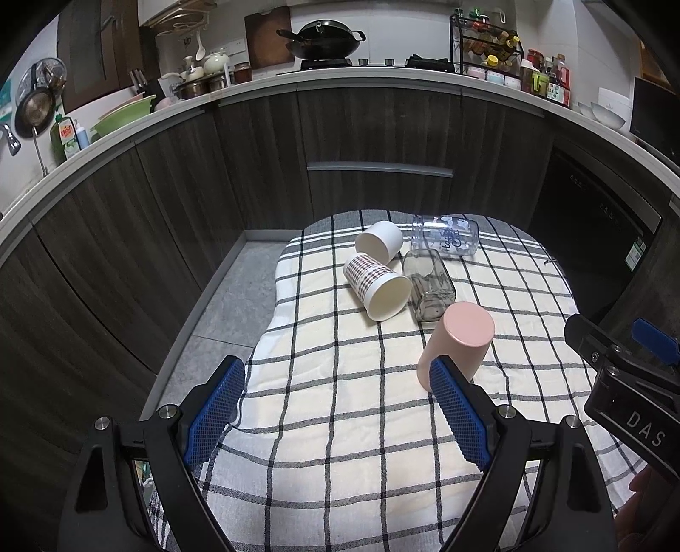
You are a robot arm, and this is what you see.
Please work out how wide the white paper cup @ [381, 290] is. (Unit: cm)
6.0 centimetres

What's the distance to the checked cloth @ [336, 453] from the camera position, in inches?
9.7 inches

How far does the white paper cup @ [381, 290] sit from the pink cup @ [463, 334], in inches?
5.2 inches

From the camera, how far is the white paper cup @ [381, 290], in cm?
33.4 centimetres

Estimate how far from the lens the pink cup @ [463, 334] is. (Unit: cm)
22.7 centimetres

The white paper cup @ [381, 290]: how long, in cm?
10.4 centimetres

